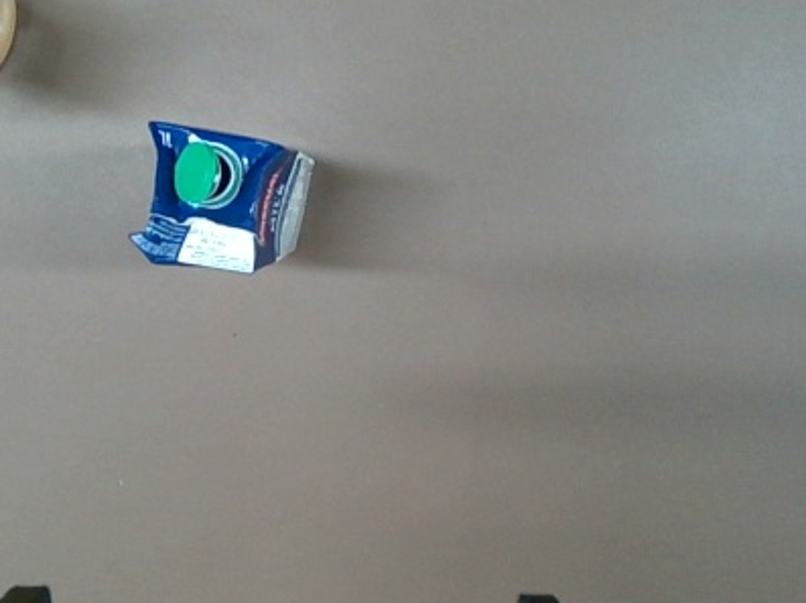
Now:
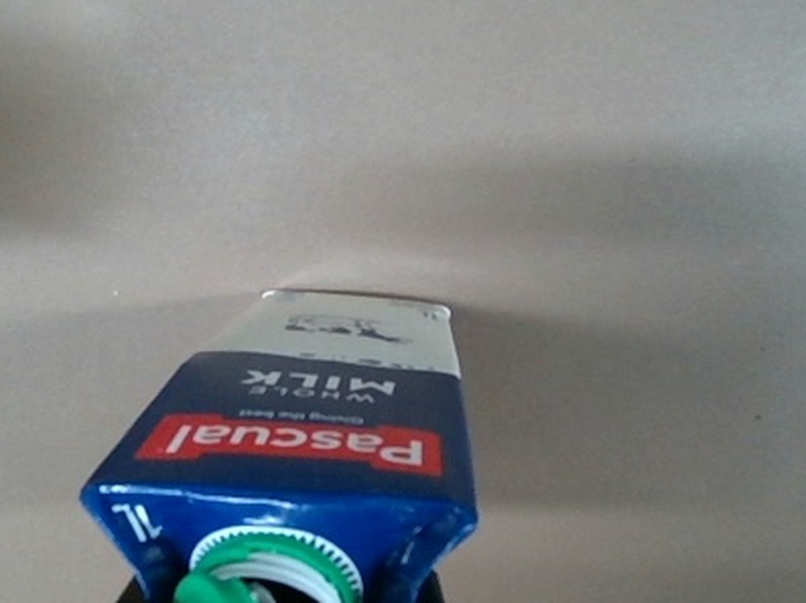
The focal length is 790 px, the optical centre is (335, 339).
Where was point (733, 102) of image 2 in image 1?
[465, 50]
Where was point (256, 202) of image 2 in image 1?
[212, 95]
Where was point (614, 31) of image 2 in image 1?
[402, 10]
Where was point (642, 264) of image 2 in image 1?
[419, 137]
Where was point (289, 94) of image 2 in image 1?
[231, 37]
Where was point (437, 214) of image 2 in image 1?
[309, 105]
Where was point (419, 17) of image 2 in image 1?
out of view
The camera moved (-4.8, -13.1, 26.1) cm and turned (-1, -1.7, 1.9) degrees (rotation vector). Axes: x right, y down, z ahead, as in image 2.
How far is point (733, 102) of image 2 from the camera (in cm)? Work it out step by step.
Same point in image 1: (465, 50)
Lens distortion: small
Without the rotation = (465, 50) rotated by (1, 1.7, -1.9) degrees = (480, 28)
Shift in x = 480 − 733 = -253 px
Pixels from centre = 480 − 335 = 145 px
Depth = (focal length × move right − pixels from centre × move ahead) ÷ shift = (790 × (-4.8) − 145 × 26.1) ÷ (-253) = (-3792 − 3784.5) ÷ (-253) = -7576.5 ÷ (-253) = 29.9 cm
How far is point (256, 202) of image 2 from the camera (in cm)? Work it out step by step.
Same point in image 1: (212, 95)
Lens distortion: small
Without the rotation = (212, 95) rotated by (1, 1.7, -1.9) degrees = (227, 85)
Shift in y = 85 − 202 = -117 px
Pixels from centre = 85 − 339 = -254 px
Depth = (focal length × move down − pixels from centre × move ahead) ÷ shift = (790 × (-13.1) − (-254) × 26.1) ÷ (-117) = (-10349 − (-6629.4)) ÷ (-117) = -3719.6 ÷ (-117) = 31.8 cm
